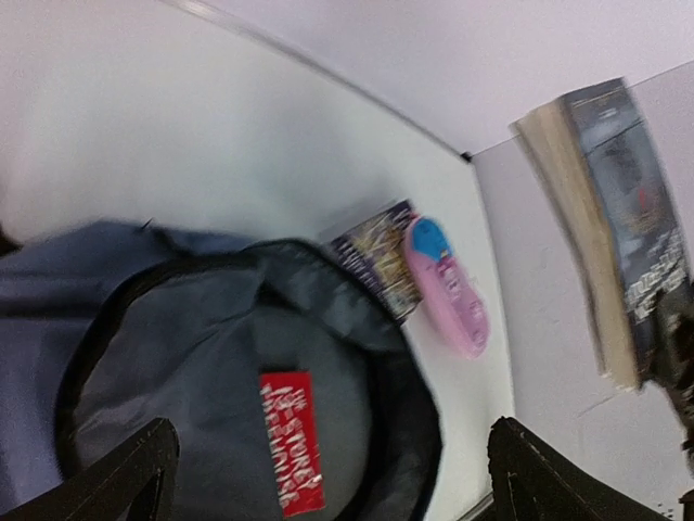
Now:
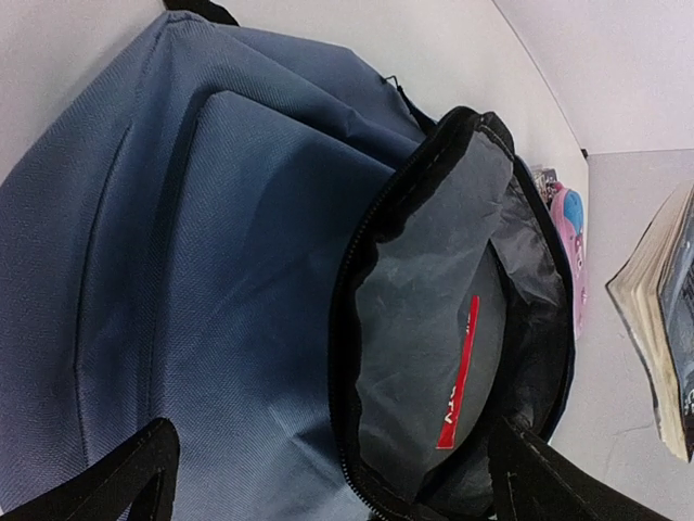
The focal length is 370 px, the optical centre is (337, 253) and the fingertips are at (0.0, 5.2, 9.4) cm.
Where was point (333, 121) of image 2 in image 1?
[85, 299]
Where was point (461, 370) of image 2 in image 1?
[303, 440]
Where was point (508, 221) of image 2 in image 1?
[317, 296]
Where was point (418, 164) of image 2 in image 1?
[83, 348]
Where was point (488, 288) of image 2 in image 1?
[326, 356]
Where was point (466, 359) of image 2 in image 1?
[311, 428]
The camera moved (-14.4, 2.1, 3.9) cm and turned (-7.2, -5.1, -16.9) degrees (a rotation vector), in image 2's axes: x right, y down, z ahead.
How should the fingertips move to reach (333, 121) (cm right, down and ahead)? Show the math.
In image 1: (85, 299)
Lens distortion: too large to triangulate
Depth by eye ≈ 18.5 cm
Right of the camera ≈ -0.2 cm
Down from the camera ≈ -6.9 cm
From the fingertips = (right, down, depth) - fingertips = (-0.2, -6.9, 18.5) - (0.0, 5.2, 9.4) = (-0.2, -12.1, 9.1) cm
Between the fingers? no
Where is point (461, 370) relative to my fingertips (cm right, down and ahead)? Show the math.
In image 1: (303, 440)
Lens distortion: too large to triangulate
Depth by eye ≈ 27.8 cm
Right of the camera ≈ 10.0 cm
Down from the camera ≈ 9.5 cm
From the fingertips = (right, down, depth) - fingertips = (10.0, 9.5, 27.8) - (0.0, 5.2, 9.4) = (10.0, 4.3, 18.4) cm
Between the fingers? no
